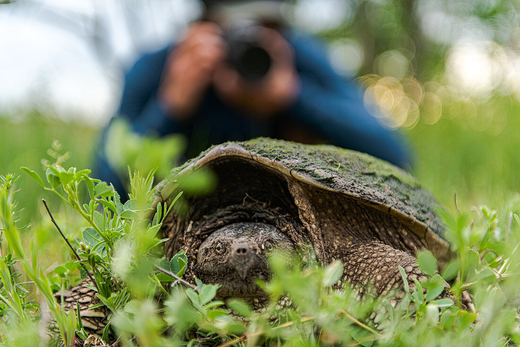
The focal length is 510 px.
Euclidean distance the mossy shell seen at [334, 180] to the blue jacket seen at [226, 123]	618 mm
